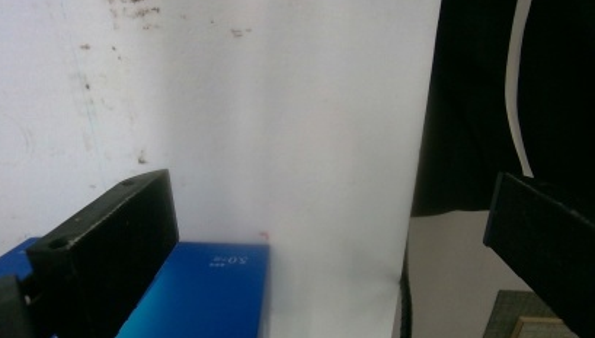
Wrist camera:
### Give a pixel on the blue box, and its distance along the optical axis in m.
(201, 295), 0.25 meters

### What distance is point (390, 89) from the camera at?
0.27 meters

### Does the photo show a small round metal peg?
no

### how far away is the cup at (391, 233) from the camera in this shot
not in the image

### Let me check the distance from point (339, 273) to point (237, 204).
0.13 meters

